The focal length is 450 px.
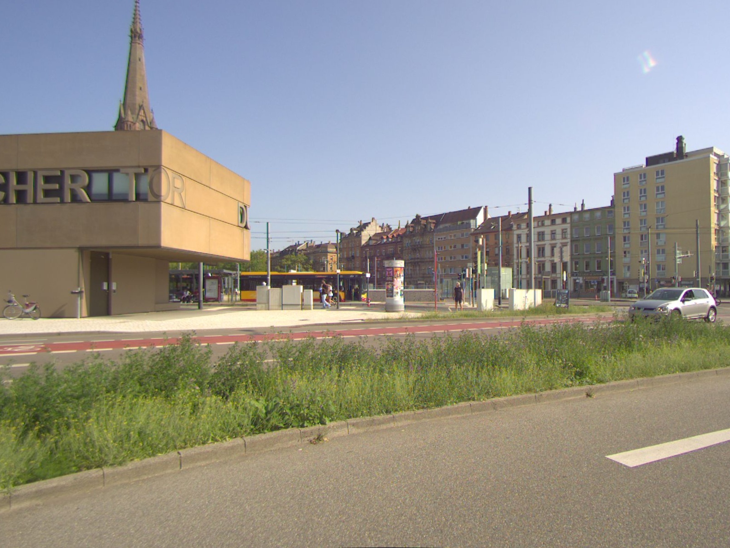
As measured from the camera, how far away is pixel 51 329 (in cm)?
1460

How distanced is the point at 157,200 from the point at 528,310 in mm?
17102

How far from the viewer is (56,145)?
64.7ft

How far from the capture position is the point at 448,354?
21.2 ft

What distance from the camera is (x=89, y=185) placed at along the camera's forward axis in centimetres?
1981

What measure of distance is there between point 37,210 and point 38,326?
7.04 m

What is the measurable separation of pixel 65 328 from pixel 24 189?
8715mm

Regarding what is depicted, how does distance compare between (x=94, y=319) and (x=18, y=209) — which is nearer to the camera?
(x=94, y=319)

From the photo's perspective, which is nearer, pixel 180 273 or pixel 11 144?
pixel 11 144

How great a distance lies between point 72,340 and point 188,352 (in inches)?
301

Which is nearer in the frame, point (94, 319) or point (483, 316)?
point (94, 319)

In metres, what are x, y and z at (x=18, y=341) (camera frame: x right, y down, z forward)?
(-8.38, 1.58, 11.45)

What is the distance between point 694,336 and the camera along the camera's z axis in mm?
8572

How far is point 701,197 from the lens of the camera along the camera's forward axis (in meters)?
71.7

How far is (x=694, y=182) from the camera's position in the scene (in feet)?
238

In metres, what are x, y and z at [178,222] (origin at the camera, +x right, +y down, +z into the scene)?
(-8.26, -2.20, 20.53)

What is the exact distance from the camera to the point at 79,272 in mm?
19688

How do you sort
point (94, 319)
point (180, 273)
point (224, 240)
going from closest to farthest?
point (94, 319) < point (224, 240) < point (180, 273)

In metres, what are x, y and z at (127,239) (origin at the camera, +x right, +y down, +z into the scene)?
(-9.70, -1.34, 19.07)

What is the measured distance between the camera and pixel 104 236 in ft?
63.3

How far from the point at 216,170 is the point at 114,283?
7261mm

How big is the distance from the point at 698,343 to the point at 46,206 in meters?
23.2

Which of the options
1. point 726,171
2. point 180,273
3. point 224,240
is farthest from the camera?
point 726,171
